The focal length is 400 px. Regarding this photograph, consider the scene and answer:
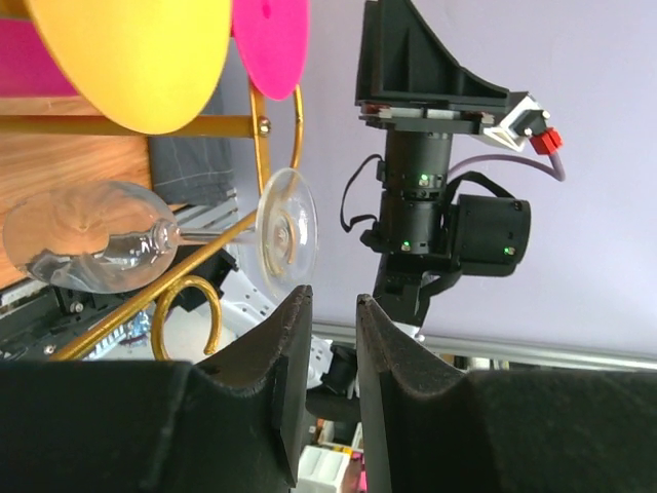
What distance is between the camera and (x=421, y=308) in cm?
39.1

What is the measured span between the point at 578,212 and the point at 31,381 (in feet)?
2.412

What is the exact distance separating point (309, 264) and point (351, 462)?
4.237 metres

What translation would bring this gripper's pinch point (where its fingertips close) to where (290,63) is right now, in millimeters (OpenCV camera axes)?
(-20, -104, 33)

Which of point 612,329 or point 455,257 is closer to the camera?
point 455,257

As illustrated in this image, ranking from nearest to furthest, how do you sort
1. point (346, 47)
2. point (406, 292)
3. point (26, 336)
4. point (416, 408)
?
point (416, 408), point (406, 292), point (26, 336), point (346, 47)

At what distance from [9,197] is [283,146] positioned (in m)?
0.437

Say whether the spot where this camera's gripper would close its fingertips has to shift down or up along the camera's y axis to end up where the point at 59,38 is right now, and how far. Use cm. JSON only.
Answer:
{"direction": "up", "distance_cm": 5.9}

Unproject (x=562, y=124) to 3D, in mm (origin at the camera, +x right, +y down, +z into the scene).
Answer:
(344, -190, 600)

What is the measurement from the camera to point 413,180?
13.00 inches

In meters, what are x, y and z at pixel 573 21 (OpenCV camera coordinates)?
(0.332, -0.319, 0.551)

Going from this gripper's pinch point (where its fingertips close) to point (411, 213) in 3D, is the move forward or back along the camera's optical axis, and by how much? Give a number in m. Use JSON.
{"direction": "forward", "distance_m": 0.191}

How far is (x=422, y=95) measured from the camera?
0.960 feet

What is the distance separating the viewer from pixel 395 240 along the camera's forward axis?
1.155 ft

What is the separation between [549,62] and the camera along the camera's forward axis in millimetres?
575

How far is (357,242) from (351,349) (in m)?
0.232

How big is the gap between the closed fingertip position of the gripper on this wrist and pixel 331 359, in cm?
43.6

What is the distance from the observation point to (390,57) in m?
0.291

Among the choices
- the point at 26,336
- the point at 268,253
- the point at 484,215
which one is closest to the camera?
the point at 268,253

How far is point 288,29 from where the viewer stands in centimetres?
17.8

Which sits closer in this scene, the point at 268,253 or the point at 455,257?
the point at 268,253

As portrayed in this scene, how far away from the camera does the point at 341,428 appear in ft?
13.981

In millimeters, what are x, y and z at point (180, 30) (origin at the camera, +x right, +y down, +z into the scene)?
(-43, -61, 110)

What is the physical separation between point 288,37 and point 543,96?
54.8 centimetres

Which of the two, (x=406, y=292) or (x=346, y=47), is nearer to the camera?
(x=406, y=292)

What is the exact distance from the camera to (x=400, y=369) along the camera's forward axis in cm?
7.9

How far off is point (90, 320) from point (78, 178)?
169 mm
